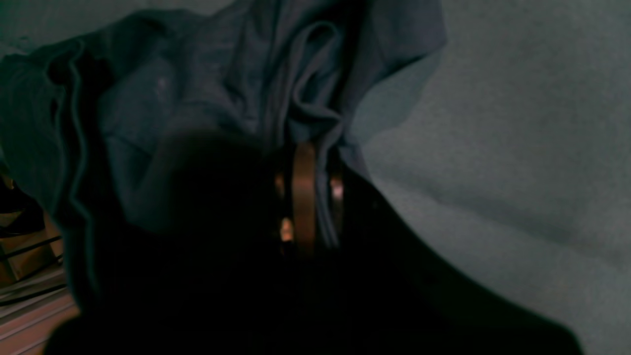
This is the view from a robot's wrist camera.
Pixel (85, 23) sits 20 cm from the camera.
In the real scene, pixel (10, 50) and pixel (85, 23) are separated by 14 cm, point to point.
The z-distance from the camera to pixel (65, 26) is 21 cm.
